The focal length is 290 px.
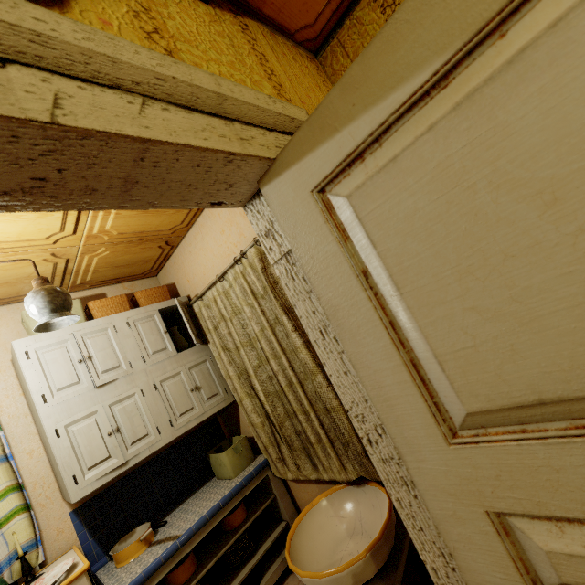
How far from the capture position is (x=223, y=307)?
2.43m

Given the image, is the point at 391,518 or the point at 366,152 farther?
the point at 391,518

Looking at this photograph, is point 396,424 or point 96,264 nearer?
point 396,424

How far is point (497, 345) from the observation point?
563 millimetres

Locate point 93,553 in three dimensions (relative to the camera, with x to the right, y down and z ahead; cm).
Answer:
(-143, 188, 210)

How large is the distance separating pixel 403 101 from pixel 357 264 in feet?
1.14

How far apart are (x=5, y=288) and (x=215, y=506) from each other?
223cm

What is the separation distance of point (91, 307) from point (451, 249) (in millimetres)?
2717

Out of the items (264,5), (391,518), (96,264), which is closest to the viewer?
(264,5)

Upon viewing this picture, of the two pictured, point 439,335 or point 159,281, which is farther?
point 159,281

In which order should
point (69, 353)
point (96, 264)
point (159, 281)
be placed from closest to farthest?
1. point (69, 353)
2. point (96, 264)
3. point (159, 281)

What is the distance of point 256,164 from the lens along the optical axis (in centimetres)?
78

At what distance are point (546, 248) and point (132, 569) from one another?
2.68m

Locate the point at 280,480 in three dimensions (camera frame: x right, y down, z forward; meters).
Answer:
(-0.11, 1.64, 2.55)

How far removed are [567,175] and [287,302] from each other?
1.54 metres

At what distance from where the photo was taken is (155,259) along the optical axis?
289 cm

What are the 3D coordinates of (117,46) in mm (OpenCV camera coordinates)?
(-317, -446, 530)

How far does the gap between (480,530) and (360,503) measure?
5.12 ft

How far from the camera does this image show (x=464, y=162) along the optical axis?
0.53 metres

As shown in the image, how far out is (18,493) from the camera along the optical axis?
6.41 ft

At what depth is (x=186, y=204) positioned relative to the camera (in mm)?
797

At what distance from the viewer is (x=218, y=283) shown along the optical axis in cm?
240

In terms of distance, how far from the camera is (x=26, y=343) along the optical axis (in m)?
1.99
